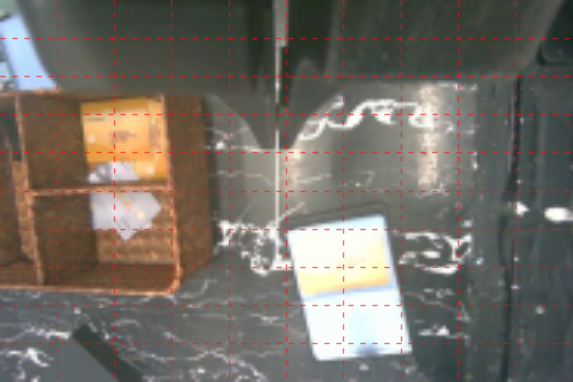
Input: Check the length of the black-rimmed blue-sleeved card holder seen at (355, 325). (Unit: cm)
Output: 14.7 centimeters
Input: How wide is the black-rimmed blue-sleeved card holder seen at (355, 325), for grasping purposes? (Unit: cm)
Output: 9.6 centimeters
